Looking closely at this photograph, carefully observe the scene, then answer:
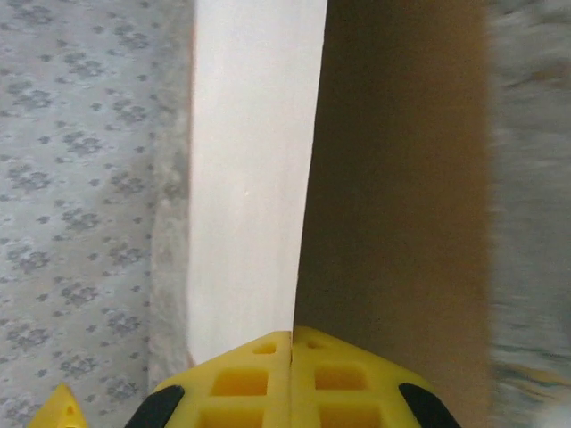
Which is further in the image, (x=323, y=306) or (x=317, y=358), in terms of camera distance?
(x=323, y=306)

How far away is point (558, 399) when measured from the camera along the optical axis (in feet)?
0.287

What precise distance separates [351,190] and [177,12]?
380mm

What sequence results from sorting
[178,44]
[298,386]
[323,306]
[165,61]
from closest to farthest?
[298,386] < [323,306] < [178,44] < [165,61]

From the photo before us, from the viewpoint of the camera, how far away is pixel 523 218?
0.095 meters

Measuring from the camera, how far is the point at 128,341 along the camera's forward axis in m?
0.567

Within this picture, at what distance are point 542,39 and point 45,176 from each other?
1.902 ft

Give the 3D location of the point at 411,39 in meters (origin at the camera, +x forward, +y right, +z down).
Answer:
(0.126, 0.046, -0.064)

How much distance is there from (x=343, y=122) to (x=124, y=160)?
48.3 cm

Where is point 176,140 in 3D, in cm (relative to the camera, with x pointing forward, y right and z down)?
(40.7, -12.9, -8.7)

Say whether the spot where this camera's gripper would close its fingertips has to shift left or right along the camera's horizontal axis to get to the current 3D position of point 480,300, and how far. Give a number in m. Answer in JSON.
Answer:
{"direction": "right", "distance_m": 0.057}

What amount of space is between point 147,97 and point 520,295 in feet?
1.911

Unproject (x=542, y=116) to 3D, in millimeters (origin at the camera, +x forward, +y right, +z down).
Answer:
(91, 68, -26)

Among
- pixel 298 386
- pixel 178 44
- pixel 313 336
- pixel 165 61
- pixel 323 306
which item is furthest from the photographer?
pixel 165 61

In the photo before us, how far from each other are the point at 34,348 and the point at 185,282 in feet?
1.039

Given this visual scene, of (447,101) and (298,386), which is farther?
(447,101)

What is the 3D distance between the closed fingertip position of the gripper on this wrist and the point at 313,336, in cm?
1.2

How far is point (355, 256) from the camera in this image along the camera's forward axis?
14.9cm

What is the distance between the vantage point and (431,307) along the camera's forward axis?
4.65 inches

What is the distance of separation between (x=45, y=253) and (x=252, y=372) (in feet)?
1.812

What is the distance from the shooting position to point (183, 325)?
1.236 ft

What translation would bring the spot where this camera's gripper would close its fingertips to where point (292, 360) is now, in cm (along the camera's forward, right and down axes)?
(-2.1, 0.0, -0.5)

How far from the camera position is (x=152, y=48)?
0.554m

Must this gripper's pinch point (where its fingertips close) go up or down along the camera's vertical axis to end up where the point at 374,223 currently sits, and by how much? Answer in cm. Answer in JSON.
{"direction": "up", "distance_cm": 3.2}

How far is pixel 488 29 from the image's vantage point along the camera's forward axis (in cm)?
10.3

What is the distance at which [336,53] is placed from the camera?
0.159 metres

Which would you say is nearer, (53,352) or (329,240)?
(329,240)
